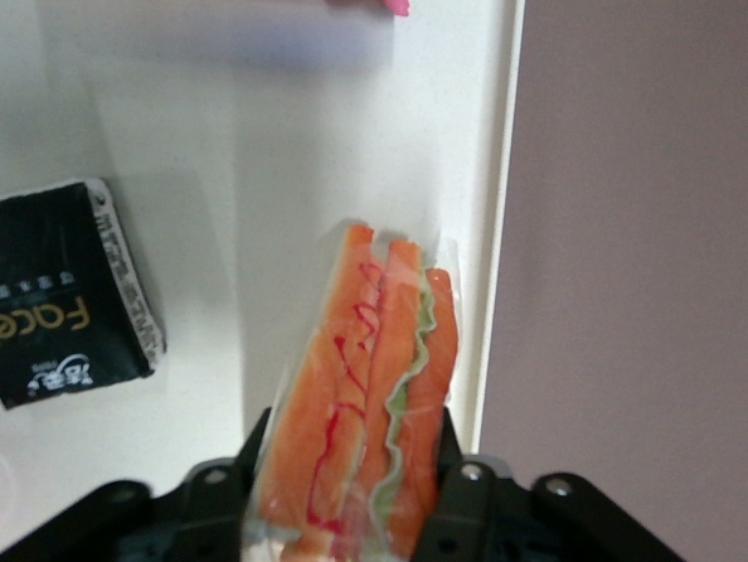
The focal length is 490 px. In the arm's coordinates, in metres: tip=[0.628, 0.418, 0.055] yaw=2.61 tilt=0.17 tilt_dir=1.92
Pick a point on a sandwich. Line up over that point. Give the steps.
Sandwich: at (367, 387)
Spot straight below the gripper: (360, 426)
Offset right in the picture ≈ 0.002 m
Offset up in the picture ≈ 0.023 m
Picture right, in the arm's axes = (cos(yaw), sin(yaw)) = (cos(2.61), sin(2.61)) = (-0.862, 0.507)
Picture up, in the arm's axes = (-sin(yaw), cos(yaw)) = (-0.507, -0.862)
Move = offset right · picture right + offset up · picture up = 0.002 · (-0.862, 0.507) + 0.023 · (-0.507, -0.862) = (-0.013, -0.019) m
Goal = tip + move = (0.628, 0.418) + (-0.013, -0.019) = (0.615, 0.399) m
Distance to move = √((-0.013)² + (-0.019)²) = 0.023 m
Lined up to begin with (within 0.02 m)? 0.023 ≥ 0.02, so no
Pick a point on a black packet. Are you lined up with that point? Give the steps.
Black packet: at (58, 292)
Spot straight below the gripper: (360, 426)
Offset right in the picture ≈ -0.097 m
Offset up in the picture ≈ 0.043 m
Picture right, in the arm's axes = (cos(yaw), sin(yaw)) = (cos(2.61), sin(2.61)) = (-0.862, 0.507)
Picture up, in the arm's axes = (-sin(yaw), cos(yaw)) = (-0.507, -0.862)
Move = offset right · picture right + offset up · picture up = -0.097 · (-0.862, 0.507) + 0.043 · (-0.507, -0.862) = (0.062, -0.086) m
Goal = tip + move = (0.628, 0.418) + (0.062, -0.086) = (0.690, 0.332) m
Distance to move = √(0.062² + (-0.086)²) = 0.106 m
Lined up (within 0.02 m)? 0.106 ≥ 0.02, so no
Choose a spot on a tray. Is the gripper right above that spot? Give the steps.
Tray: at (234, 146)
Spot straight below the gripper: (360, 426)
Offset right in the picture ≈ -0.041 m
Offset up in the picture ≈ 0.089 m
Picture right, in the arm's axes = (cos(yaw), sin(yaw)) = (cos(2.61), sin(2.61)) = (-0.862, 0.507)
Picture up, in the arm's axes = (-sin(yaw), cos(yaw)) = (-0.507, -0.862)
Move = offset right · picture right + offset up · picture up = -0.041 · (-0.862, 0.507) + 0.089 · (-0.507, -0.862) = (-0.010, -0.098) m
Goal = tip + move = (0.628, 0.418) + (-0.010, -0.098) = (0.618, 0.320) m
Distance to move = √((-0.010)² + (-0.098)²) = 0.099 m
Lined up (within 0.02 m)? 0.099 ≥ 0.02, so no
